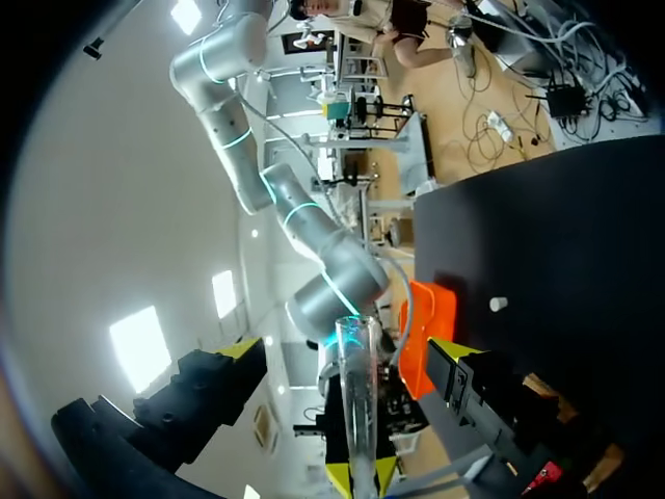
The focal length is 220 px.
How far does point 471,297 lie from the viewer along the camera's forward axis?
0.390 meters

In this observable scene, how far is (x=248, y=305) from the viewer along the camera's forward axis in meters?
3.633

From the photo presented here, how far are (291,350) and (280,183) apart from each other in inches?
228.34

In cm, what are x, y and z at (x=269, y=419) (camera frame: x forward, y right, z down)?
(352.1, -153.4, 330.4)

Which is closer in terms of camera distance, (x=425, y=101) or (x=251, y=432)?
(x=425, y=101)

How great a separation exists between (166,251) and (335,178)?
3.928 m

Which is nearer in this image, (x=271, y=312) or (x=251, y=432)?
(x=251, y=432)

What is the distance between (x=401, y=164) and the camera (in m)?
2.400

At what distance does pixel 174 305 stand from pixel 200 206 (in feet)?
4.325

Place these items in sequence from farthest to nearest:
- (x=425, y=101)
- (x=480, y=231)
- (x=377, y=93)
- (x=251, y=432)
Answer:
(x=377, y=93), (x=251, y=432), (x=425, y=101), (x=480, y=231)

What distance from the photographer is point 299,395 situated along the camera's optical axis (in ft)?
18.060

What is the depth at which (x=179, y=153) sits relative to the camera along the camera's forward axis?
174.9 cm

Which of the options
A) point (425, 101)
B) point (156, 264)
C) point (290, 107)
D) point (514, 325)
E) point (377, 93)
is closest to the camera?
point (514, 325)

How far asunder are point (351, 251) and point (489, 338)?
1.002 ft

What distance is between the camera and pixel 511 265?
272mm

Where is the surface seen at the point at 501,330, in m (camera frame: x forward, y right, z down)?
(0.292, 0.268, 0.119)

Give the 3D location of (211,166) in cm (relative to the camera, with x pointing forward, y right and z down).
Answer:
(256.4, -190.5, -134.7)

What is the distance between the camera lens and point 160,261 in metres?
1.573

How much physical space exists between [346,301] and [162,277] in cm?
213.1

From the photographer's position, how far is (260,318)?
13.666ft

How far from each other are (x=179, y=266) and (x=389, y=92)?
3.657 metres

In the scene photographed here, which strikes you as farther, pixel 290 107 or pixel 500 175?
pixel 290 107

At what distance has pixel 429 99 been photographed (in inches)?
62.74
